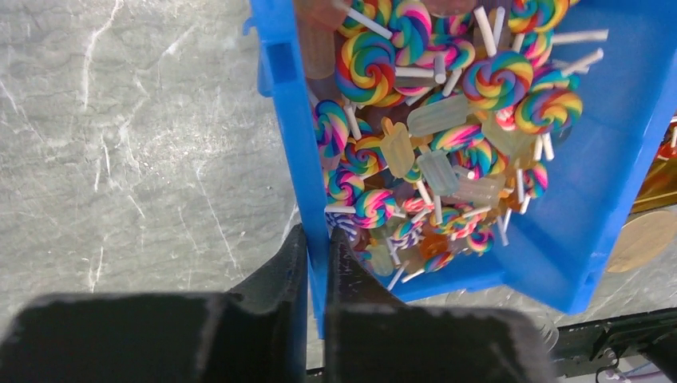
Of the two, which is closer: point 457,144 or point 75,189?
point 457,144

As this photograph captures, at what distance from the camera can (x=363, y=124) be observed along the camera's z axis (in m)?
0.16

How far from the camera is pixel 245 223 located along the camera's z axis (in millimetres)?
260

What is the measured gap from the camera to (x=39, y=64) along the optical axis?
181mm

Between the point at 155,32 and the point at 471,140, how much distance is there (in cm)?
17.5

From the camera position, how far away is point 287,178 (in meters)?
0.25

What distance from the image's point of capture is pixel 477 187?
0.20 meters

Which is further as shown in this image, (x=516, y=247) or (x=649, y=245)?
(x=649, y=245)

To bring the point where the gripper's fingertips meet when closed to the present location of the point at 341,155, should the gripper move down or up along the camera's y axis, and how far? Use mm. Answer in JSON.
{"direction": "up", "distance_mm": 36}

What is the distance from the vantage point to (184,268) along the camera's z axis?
0.897 feet

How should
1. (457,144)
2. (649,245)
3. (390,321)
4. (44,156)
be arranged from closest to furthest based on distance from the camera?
(390,321) → (457,144) → (44,156) → (649,245)

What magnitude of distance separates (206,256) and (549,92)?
250 millimetres

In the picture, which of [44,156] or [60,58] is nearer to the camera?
[60,58]

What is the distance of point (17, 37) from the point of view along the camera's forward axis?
0.17 meters

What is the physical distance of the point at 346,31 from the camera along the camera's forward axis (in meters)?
0.14

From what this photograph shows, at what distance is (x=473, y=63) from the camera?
145mm

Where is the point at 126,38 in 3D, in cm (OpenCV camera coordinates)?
(-11.3, -8.3, 18.2)

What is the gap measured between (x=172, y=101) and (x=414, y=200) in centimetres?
15.4

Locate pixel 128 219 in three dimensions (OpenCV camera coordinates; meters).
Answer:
(-0.147, 0.018, 0.240)

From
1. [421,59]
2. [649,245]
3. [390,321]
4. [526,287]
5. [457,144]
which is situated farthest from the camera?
[649,245]

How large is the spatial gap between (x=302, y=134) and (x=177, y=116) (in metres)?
0.13

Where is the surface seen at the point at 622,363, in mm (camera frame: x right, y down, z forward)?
(427, 255, 512)

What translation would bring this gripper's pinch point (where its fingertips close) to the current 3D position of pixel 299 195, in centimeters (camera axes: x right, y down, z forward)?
(-0.8, -1.7, -2.4)

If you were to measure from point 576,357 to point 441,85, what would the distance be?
0.52 meters

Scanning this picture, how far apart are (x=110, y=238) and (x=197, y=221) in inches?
2.47

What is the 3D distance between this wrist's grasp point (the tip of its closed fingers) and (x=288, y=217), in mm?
120

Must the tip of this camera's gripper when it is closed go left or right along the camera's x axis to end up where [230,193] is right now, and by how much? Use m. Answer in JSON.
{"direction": "left", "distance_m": 0.070}
